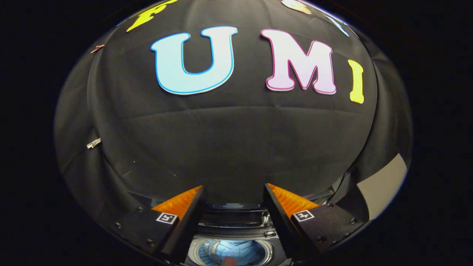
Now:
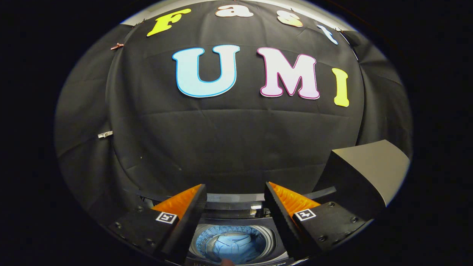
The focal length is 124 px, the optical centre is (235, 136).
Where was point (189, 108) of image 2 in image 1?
[176, 109]
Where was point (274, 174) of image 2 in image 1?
[277, 177]
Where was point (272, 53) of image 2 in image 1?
[280, 36]
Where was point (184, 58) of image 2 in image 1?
[165, 47]
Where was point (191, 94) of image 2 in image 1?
[175, 91]
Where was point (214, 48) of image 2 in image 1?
[203, 31]
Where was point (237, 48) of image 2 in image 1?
[234, 30]
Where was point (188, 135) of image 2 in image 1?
[178, 139]
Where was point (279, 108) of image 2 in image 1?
[289, 104]
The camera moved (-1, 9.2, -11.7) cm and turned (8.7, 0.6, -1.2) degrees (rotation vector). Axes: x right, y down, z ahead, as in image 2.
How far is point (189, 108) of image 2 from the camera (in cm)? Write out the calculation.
In image 1: (176, 109)
Lens distortion: too large to triangulate
Estimated depth: about 55.4 cm
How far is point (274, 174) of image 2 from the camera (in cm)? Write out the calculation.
In image 1: (277, 177)
Lens distortion: too large to triangulate
Estimated depth: about 70.7 cm
